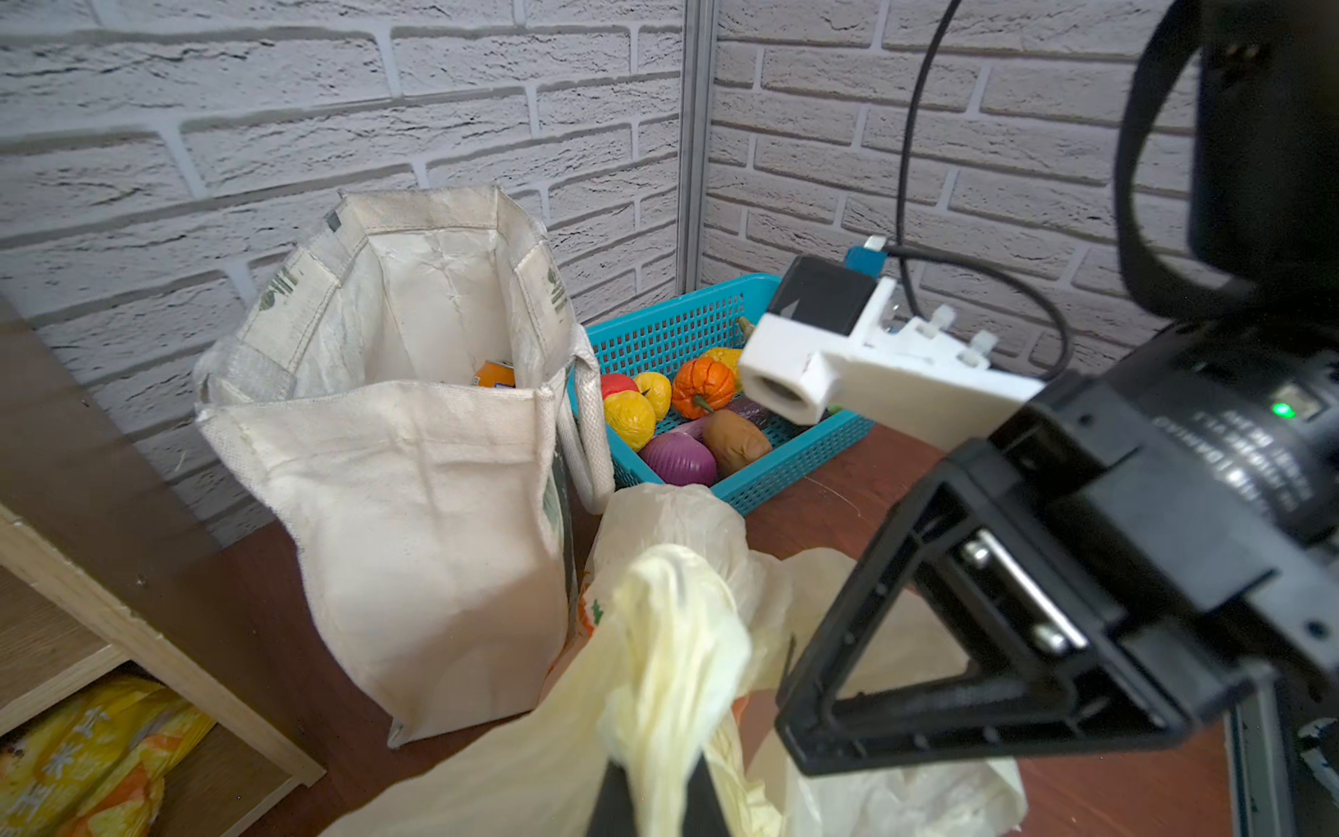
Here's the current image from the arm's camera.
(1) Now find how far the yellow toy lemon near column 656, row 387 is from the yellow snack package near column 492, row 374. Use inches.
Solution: 7.0 in.
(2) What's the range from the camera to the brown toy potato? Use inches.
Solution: 18.0 in.
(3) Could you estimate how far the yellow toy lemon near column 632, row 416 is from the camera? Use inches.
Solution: 17.4 in.
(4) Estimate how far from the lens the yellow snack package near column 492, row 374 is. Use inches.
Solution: 17.7 in.
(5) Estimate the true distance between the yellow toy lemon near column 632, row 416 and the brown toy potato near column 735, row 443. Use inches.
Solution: 4.1 in.
